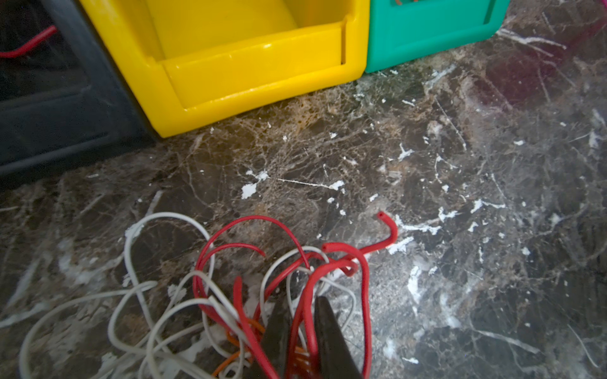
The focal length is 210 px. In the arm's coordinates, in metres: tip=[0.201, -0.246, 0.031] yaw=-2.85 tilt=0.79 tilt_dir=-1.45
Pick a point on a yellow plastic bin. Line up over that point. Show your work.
Yellow plastic bin: pixel (209, 59)
Spot straight below the gripper: (301, 309)
Offset right in the picture ≈ -0.046 m
Offset up in the picture ≈ 0.100 m
Picture right, in the arm's axes = (cos(yaw), sin(yaw)) = (cos(-2.85), sin(-2.85)) = (-0.958, -0.287)
Picture up, in the arm's axes = (-sin(yaw), cos(yaw)) = (0.287, -0.958)
Move = offset right * picture right + offset up * picture up = -0.046 * (-0.958, -0.287) + 0.100 * (0.287, -0.958) = (0.073, -0.083) m
Target = tip + move = (0.201, -0.246) + (0.073, -0.083) = (0.274, -0.329) m
Distance to move = sqrt(0.073^2 + (-0.083)^2) = 0.111 m
Lined up before the move (within 0.02 m)? 0.111 >= 0.02, so no
